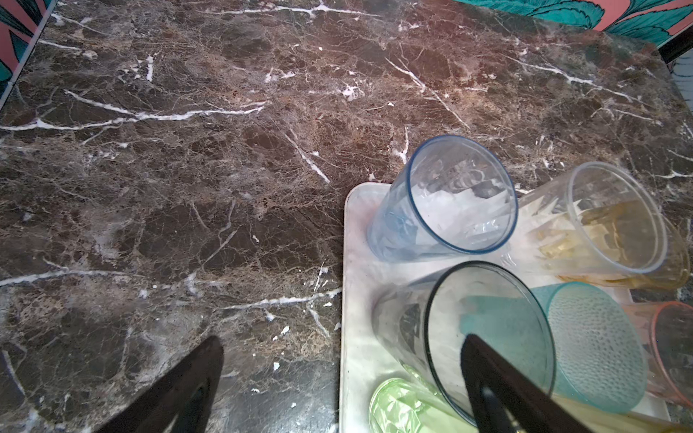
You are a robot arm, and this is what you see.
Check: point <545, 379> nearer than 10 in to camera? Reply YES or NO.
YES
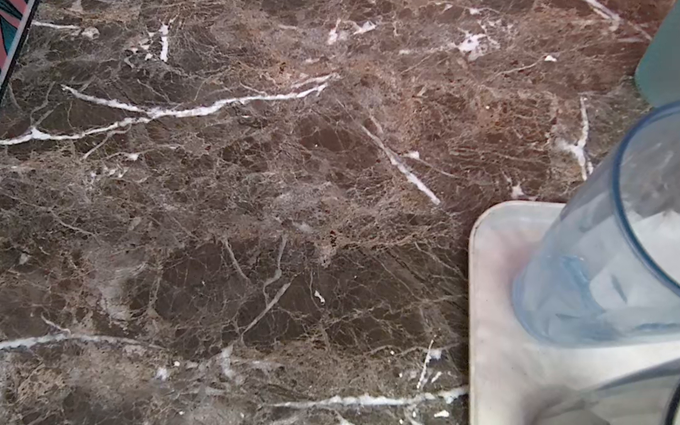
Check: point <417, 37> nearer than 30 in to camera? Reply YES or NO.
YES
